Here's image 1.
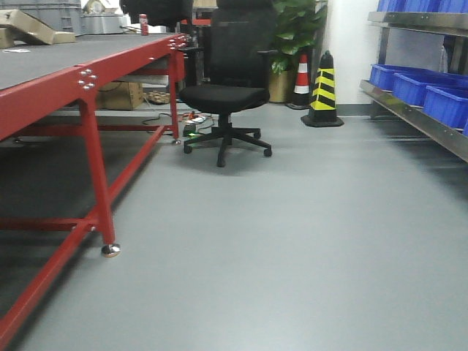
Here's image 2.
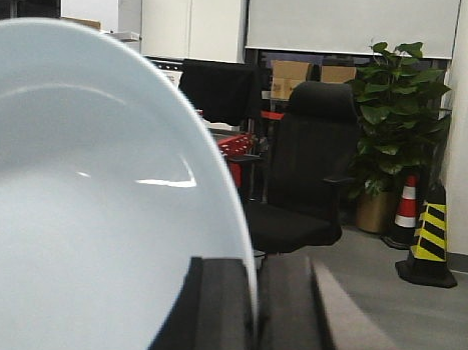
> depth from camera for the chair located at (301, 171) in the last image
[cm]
243
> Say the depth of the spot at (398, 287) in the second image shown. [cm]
260
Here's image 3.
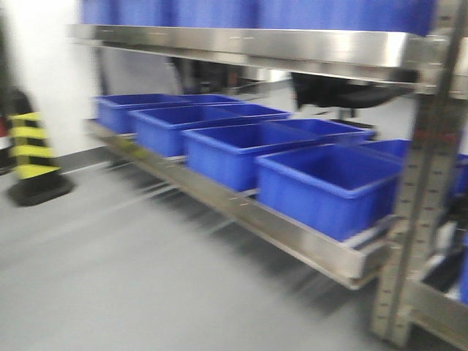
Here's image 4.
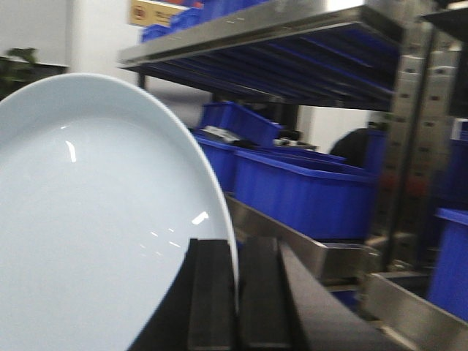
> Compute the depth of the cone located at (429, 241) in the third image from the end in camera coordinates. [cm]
269
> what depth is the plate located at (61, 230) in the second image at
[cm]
17
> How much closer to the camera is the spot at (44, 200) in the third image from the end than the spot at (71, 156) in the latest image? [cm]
4
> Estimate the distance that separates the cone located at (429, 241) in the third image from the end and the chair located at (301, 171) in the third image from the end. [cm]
86
